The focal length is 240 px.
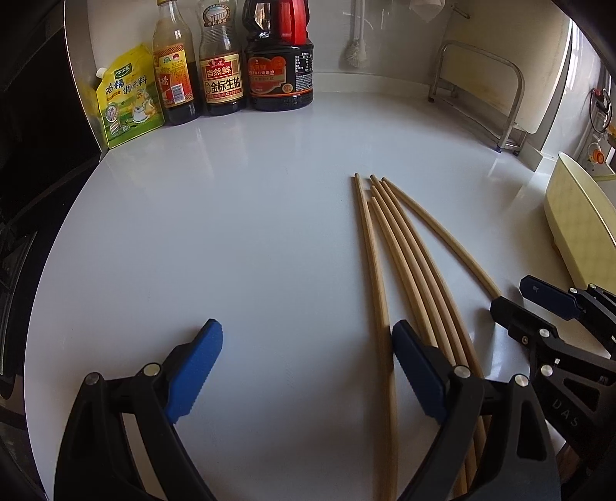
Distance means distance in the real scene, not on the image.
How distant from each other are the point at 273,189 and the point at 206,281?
9.5 centimetres

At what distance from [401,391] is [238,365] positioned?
0.09 metres

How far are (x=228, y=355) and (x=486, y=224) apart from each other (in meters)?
0.23

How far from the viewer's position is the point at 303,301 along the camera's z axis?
0.13 m

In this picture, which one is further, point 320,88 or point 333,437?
point 320,88

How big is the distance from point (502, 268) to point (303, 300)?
6.41 inches

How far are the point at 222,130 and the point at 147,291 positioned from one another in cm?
23.3

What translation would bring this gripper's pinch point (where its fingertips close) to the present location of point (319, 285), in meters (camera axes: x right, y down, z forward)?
(0.007, -0.019, 0.007)

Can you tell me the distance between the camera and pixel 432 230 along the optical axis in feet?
0.54

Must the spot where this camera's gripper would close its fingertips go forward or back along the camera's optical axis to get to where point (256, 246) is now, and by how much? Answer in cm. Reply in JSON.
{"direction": "forward", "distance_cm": 2.3}

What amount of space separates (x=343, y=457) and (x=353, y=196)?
0.585ft

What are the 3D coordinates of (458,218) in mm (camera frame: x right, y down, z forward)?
(132, -35, 173)

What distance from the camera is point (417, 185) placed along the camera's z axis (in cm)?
19.6

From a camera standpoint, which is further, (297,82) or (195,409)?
(297,82)

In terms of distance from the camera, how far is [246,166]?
0.686 feet

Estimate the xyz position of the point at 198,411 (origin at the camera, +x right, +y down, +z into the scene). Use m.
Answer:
(-0.057, 0.079, 0.094)

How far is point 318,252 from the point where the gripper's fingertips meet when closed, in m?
0.04

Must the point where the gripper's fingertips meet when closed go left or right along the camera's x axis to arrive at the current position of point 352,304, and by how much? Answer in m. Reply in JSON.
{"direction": "right", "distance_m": 0.026}

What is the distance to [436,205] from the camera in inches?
7.11

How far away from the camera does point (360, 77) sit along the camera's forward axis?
0.35 meters

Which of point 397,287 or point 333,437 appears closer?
point 333,437

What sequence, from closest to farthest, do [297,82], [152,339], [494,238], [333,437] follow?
[333,437] → [152,339] → [494,238] → [297,82]

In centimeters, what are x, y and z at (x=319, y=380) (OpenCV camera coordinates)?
(0.6, 6.1, 10.7)

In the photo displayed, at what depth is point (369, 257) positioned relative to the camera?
148mm

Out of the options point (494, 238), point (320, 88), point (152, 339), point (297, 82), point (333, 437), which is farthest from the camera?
point (320, 88)

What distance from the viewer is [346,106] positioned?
314 mm

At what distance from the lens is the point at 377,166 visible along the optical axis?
210 mm
